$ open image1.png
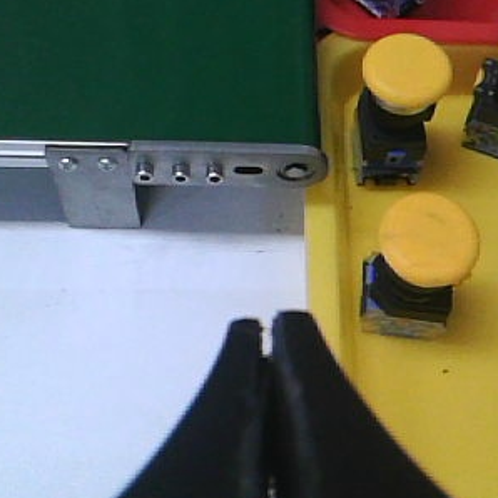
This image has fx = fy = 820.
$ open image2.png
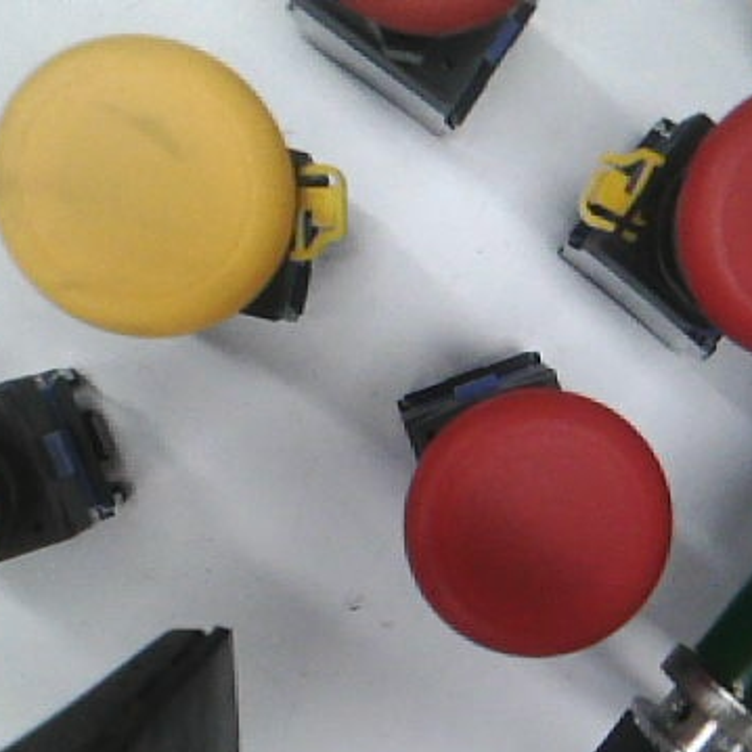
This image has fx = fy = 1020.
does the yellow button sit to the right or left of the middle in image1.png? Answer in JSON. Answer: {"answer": "right"}
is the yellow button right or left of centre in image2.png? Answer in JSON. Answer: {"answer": "left"}
